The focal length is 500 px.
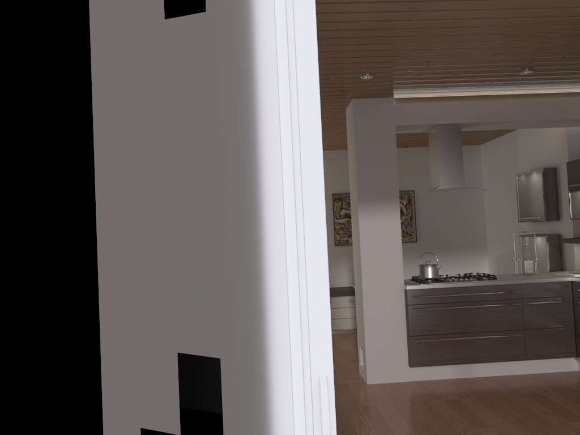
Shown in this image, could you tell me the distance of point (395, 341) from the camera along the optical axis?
4.73 m

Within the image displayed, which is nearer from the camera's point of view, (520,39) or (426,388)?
(520,39)

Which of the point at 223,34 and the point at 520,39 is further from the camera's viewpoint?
the point at 520,39

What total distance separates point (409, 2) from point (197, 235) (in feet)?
7.22

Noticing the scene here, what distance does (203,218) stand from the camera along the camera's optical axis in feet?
4.12

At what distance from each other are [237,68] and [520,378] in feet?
14.7

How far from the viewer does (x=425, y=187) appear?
779cm

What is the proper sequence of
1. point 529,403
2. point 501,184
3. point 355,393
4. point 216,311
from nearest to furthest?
point 216,311 < point 529,403 < point 355,393 < point 501,184

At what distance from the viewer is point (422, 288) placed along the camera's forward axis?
15.4 ft

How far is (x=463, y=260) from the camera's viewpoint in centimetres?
778

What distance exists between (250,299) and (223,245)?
15cm

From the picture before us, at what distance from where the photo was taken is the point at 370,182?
4.78m

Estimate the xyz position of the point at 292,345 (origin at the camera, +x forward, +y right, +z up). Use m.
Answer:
(1.26, 0.01, -0.32)

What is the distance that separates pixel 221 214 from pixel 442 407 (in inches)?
135

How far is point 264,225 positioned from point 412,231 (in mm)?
6772

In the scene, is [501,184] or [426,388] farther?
[501,184]

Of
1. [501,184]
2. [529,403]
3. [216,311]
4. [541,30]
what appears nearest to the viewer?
[216,311]

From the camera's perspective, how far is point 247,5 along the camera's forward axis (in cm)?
128

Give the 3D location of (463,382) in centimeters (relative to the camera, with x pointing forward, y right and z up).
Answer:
(464, 160, -152)

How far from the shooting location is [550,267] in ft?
18.3

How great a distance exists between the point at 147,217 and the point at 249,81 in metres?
0.43

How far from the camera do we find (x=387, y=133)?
4.80 metres

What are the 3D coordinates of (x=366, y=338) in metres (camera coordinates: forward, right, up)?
(4.71, 0.72, -1.14)
